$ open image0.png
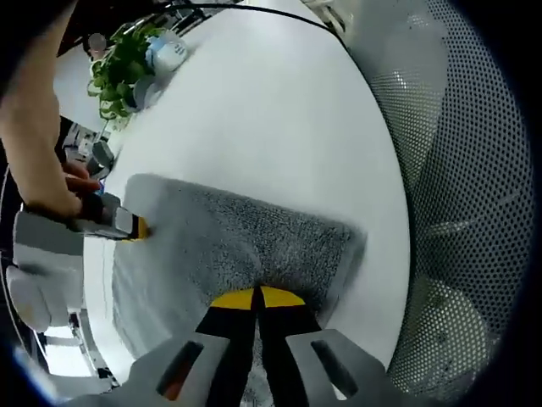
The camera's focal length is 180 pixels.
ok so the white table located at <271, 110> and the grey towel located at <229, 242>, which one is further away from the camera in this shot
The white table, by depth.
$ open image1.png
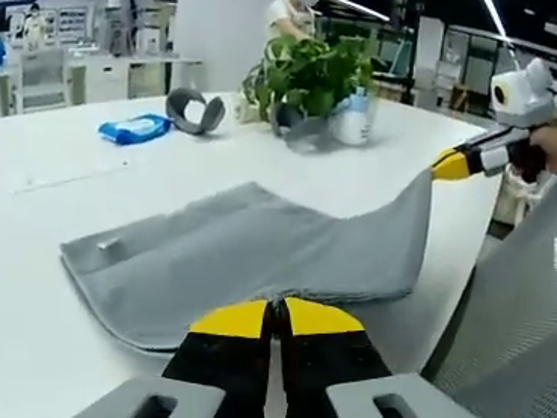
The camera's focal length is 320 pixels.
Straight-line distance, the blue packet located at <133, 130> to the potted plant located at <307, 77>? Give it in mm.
About 460 mm.
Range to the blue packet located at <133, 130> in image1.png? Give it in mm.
679 mm from the camera.
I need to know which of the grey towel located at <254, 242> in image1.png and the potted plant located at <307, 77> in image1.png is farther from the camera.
The potted plant is further.
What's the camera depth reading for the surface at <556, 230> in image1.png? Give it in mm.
258 mm.
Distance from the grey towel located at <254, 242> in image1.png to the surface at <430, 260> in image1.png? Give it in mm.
~247 mm
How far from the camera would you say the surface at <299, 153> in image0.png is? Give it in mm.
It's 134 mm away.
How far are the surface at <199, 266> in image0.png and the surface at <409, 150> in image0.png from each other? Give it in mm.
191 mm
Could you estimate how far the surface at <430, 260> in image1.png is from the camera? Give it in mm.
That's 413 mm.
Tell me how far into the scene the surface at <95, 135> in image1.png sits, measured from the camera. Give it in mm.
Maybe 692 mm.
